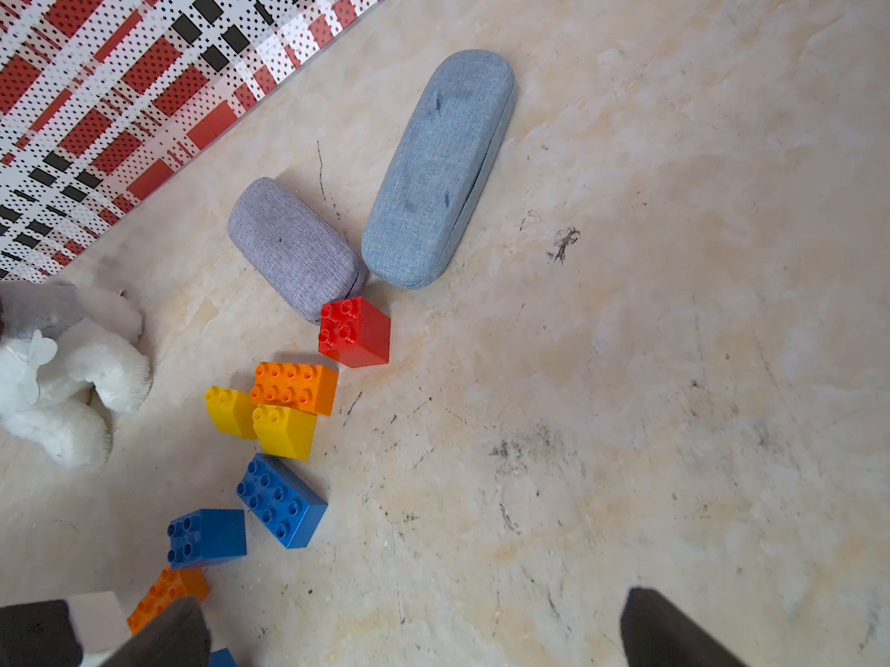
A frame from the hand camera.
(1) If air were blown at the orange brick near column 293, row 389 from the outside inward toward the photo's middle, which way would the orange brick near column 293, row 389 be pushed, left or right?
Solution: Right.
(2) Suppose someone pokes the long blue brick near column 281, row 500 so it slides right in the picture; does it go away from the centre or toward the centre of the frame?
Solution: Toward the centre.
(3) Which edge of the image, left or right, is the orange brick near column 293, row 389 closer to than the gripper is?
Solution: Left.
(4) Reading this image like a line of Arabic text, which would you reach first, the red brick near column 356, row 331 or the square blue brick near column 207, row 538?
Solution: The red brick.
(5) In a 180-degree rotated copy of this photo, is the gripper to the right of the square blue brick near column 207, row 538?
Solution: No.
